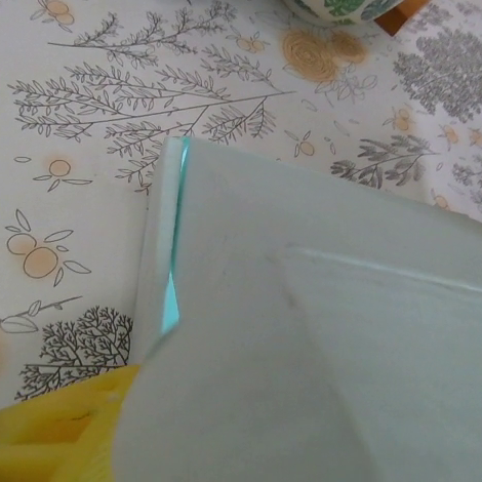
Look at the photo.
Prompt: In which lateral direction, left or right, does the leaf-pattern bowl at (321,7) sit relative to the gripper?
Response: right

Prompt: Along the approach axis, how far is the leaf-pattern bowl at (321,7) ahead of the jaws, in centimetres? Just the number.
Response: 21.4

